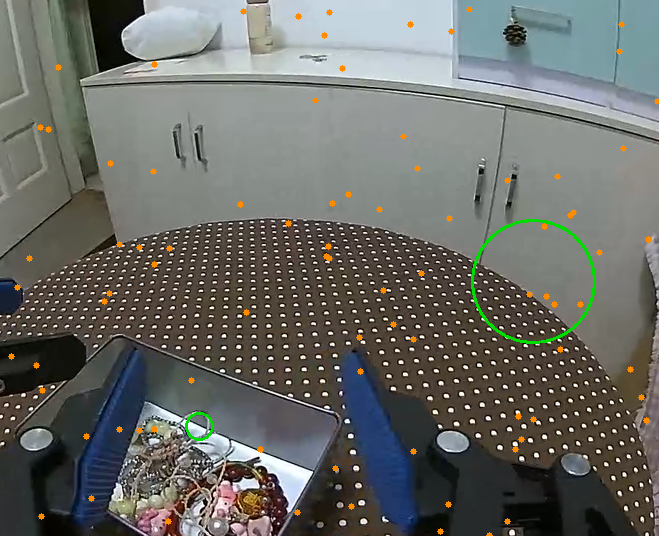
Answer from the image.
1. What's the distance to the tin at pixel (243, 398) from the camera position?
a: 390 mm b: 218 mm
b
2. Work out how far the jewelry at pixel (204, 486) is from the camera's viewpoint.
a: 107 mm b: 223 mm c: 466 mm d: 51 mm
b
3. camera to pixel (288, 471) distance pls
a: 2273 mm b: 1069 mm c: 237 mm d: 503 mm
c
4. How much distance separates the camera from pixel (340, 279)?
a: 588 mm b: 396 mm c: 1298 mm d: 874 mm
b
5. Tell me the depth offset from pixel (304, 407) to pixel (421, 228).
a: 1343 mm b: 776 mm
b
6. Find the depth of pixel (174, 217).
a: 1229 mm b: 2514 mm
a
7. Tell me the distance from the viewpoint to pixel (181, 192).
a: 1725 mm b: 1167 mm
b
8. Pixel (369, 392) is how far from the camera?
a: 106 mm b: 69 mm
a
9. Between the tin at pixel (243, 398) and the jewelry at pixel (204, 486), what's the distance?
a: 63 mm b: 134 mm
a
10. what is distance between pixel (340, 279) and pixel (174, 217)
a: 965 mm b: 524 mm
a
